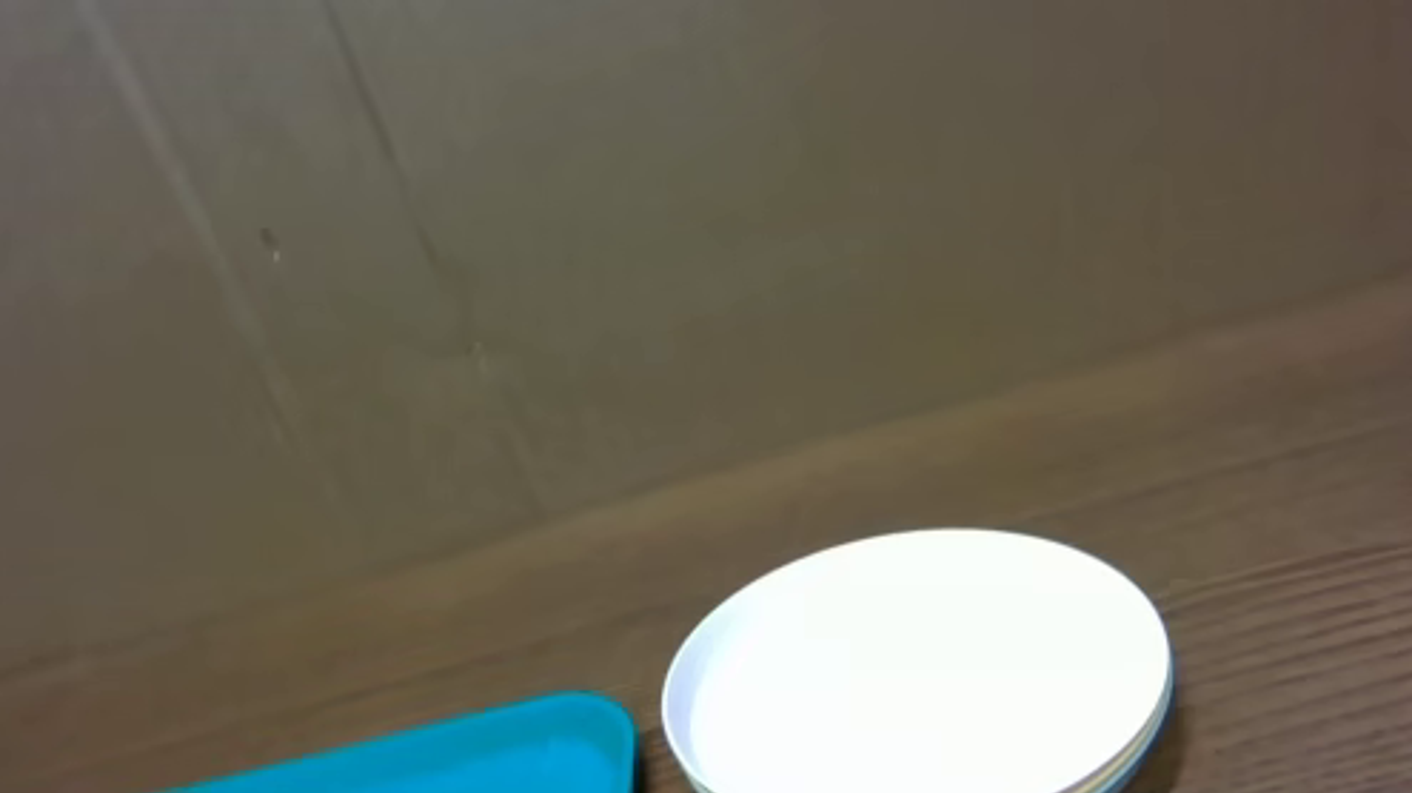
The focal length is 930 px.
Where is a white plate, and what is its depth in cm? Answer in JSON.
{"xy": [925, 674], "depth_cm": 36.9}
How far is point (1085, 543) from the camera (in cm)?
41.8
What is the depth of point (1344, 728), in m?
0.291
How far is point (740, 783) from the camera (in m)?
0.345
